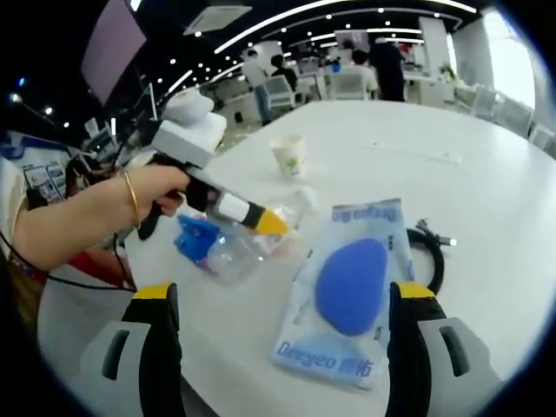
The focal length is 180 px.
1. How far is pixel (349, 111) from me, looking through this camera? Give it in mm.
692
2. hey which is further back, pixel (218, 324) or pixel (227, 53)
pixel (227, 53)
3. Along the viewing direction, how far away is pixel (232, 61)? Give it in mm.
3720
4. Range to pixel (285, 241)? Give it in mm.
264
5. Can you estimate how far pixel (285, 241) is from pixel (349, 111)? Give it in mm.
692
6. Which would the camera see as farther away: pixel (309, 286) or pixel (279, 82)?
pixel (279, 82)
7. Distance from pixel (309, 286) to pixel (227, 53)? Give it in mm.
5533
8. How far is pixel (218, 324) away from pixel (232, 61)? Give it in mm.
5503
